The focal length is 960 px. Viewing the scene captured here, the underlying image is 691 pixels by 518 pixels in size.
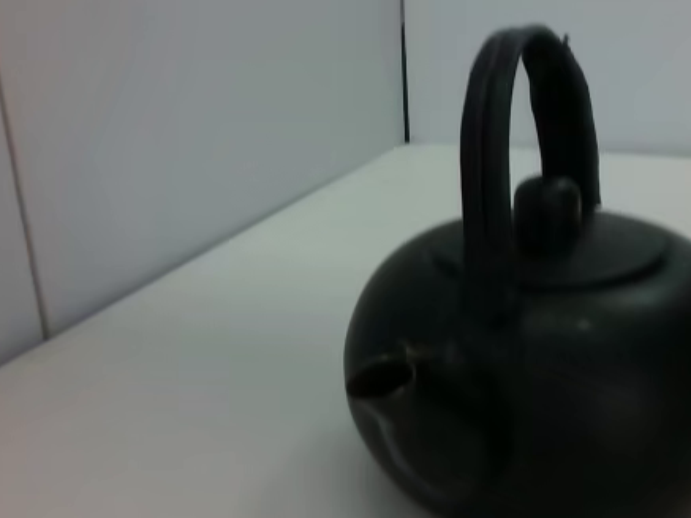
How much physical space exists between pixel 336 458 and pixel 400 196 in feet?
1.094

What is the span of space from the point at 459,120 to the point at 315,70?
0.164m

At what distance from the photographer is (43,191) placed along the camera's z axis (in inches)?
18.45

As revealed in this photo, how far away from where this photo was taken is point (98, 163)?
49.9 cm

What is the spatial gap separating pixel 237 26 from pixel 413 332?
0.351 meters

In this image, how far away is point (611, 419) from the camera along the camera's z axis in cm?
26.9

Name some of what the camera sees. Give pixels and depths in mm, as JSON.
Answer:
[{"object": "teapot", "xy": [584, 403], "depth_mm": 268}]

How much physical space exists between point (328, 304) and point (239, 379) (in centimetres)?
8.7

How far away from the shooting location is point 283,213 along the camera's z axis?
648 millimetres

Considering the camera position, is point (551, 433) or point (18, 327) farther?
point (18, 327)

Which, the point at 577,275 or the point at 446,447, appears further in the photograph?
the point at 577,275

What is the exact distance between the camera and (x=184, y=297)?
52.1 centimetres

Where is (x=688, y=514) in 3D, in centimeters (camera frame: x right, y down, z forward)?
(10.1, 7.6, 29.2)

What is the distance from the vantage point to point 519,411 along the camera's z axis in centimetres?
26.7

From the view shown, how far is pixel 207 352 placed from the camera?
454 millimetres

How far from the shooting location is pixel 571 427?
26.8 centimetres

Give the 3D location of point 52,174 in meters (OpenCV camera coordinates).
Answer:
(-0.144, -0.042, 0.472)

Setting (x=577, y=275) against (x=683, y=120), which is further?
(x=683, y=120)
